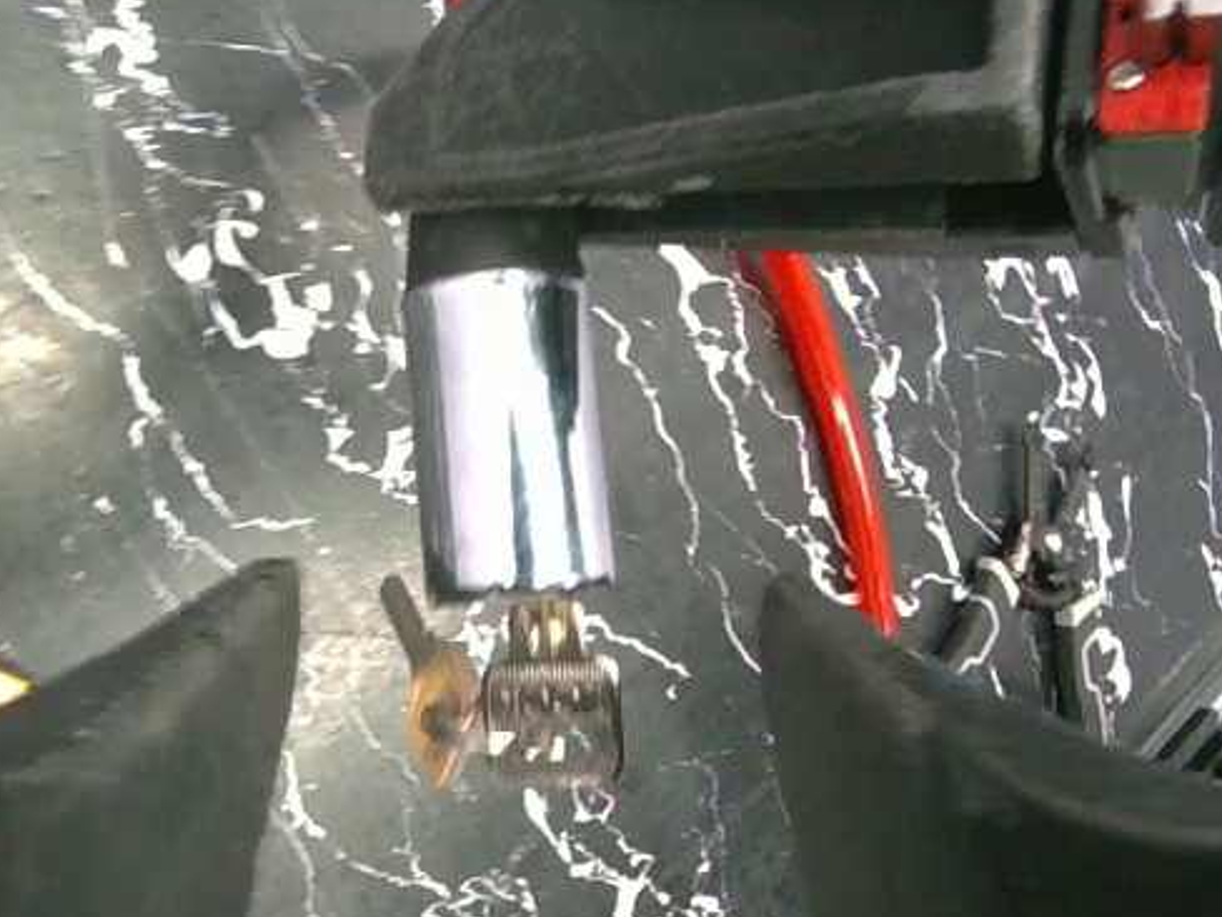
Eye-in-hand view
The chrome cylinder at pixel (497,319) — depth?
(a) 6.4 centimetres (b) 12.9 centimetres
b
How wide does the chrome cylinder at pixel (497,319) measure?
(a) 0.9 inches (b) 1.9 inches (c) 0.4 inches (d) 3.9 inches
a
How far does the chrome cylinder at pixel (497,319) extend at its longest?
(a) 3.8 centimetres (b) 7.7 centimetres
a
